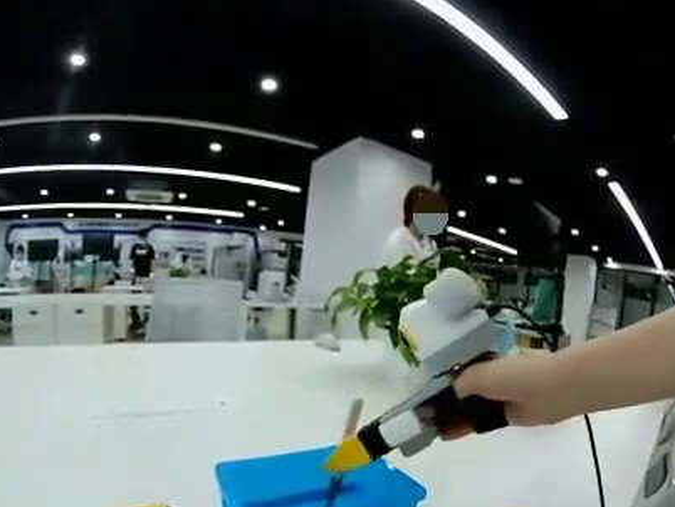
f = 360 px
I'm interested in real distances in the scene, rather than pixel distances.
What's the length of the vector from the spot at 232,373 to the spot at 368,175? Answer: 295.7 cm.
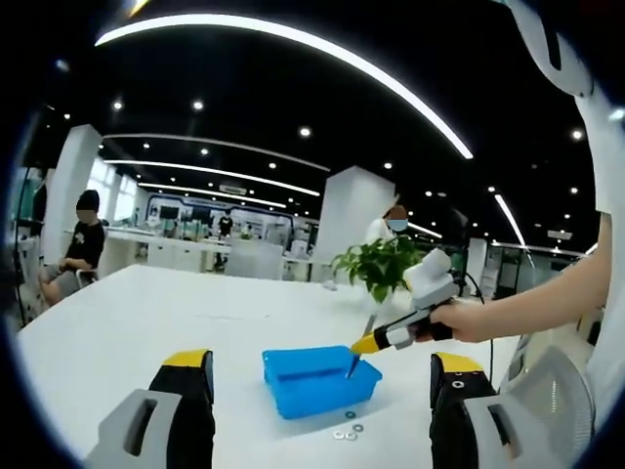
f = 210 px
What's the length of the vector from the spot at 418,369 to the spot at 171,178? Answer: 612.8 cm.
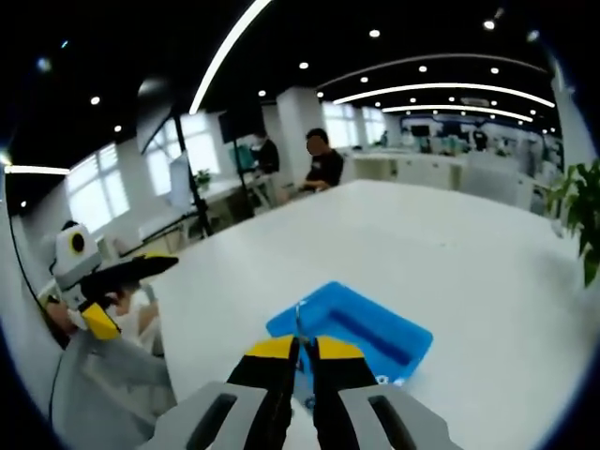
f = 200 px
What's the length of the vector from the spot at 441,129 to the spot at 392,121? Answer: 175.4 cm.
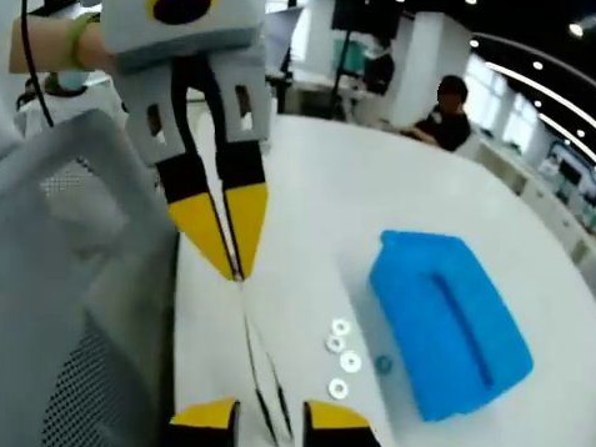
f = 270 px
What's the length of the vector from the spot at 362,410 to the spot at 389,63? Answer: 259.0 cm.
